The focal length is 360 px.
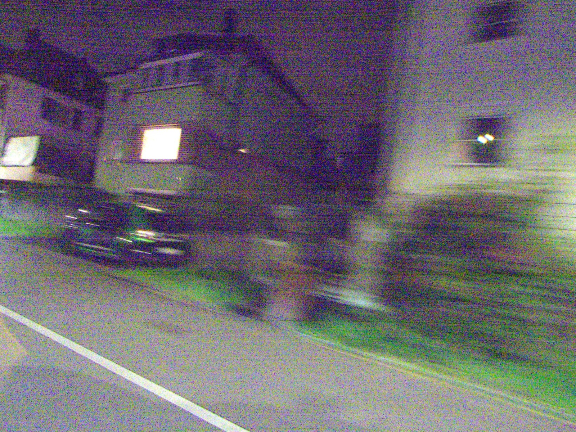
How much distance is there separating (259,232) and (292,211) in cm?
93

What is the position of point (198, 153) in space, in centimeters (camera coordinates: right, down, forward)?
(-327, -218, 1303)

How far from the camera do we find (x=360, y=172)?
3185cm

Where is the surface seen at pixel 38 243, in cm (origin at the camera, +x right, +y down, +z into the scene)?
(-752, 79, 1059)

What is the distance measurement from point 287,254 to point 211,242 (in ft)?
7.40

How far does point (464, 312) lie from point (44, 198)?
49.2ft

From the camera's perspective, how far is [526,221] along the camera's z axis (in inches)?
165

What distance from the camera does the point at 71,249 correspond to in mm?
8968

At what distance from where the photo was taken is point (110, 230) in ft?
26.9

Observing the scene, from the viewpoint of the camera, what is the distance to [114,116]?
18.2 meters

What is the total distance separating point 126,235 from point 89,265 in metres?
1.14

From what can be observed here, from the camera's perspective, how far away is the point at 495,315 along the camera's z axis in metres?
4.26

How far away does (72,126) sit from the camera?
23.5 m

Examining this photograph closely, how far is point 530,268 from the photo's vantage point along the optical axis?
4319mm

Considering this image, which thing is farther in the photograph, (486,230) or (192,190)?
(192,190)

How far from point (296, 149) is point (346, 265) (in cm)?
1153

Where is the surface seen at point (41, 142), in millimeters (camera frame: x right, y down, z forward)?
(-12914, -3700, 18585)

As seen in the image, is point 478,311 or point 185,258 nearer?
point 478,311

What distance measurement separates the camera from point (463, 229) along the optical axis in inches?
187

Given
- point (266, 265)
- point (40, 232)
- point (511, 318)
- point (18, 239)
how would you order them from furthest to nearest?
point (40, 232) > point (18, 239) > point (266, 265) > point (511, 318)

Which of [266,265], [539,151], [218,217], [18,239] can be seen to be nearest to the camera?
[539,151]

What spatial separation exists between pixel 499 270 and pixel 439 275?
80 cm

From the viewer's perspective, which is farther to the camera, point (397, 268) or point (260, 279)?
point (260, 279)
